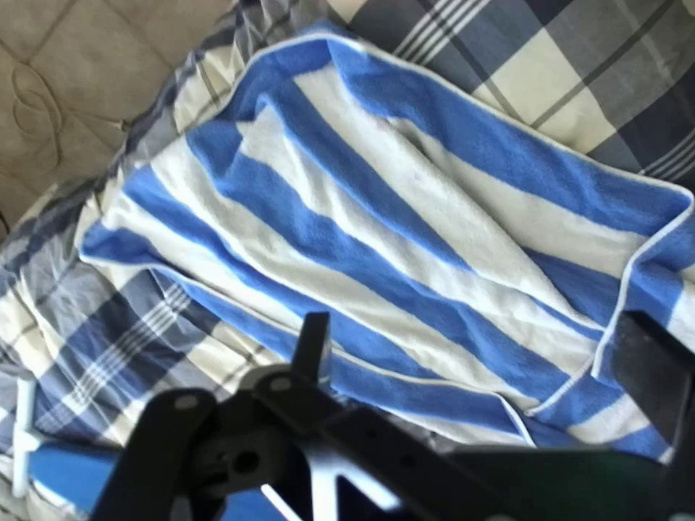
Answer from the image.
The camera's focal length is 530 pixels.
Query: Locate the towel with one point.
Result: (371, 238)
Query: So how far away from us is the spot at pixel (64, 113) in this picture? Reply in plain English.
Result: From the lens, the spot at pixel (64, 113) is about 1.499 meters away.
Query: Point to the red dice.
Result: No red dice in view, so I can't say.
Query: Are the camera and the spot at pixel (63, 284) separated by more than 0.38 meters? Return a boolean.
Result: true
